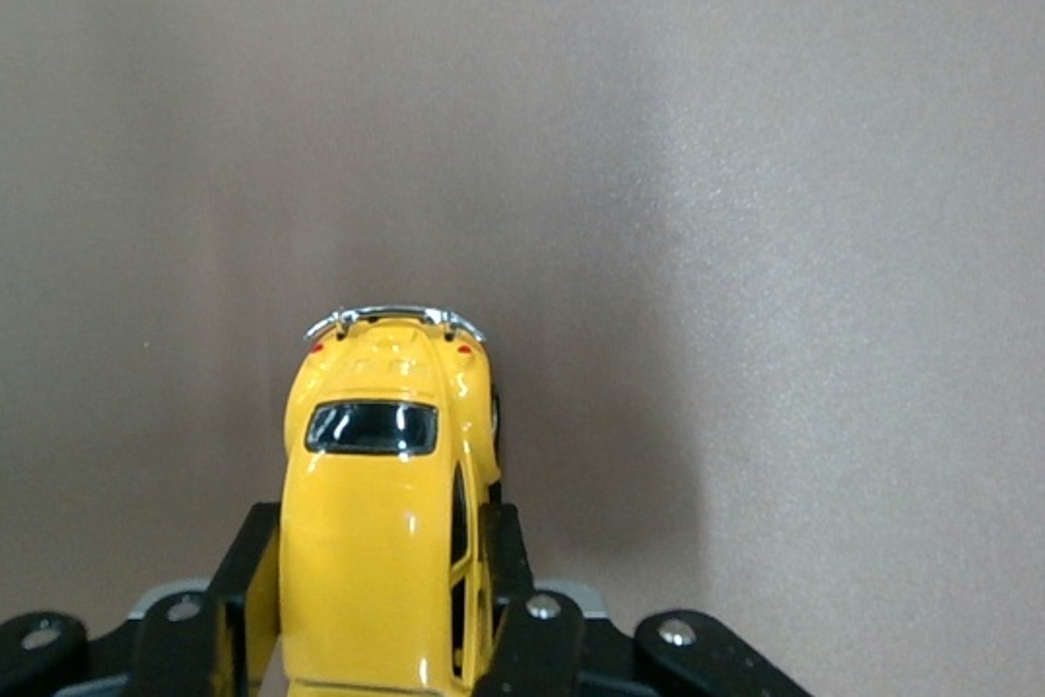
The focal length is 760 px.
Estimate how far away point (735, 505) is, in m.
0.163
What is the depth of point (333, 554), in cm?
13.5
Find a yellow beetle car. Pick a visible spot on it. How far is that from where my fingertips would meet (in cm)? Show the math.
Where the fingertips would meet: pixel (382, 545), depth ≈ 16.4 cm
Yellow beetle car: pixel (391, 412), depth ≈ 13.9 cm
Ahead = object depth - fingertip depth = 13.9 - 16.4 = -2.5 cm
Right of the fingertips ≈ 0.3 cm
Down from the fingertips ≈ -3.4 cm
Straight-line distance = sqrt(ahead^2 + right^2 + down^2) = sqrt((-2.5)^2 + 0.3^2 + (-3.4)^2) = 4.2 cm
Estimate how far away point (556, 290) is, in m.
0.172
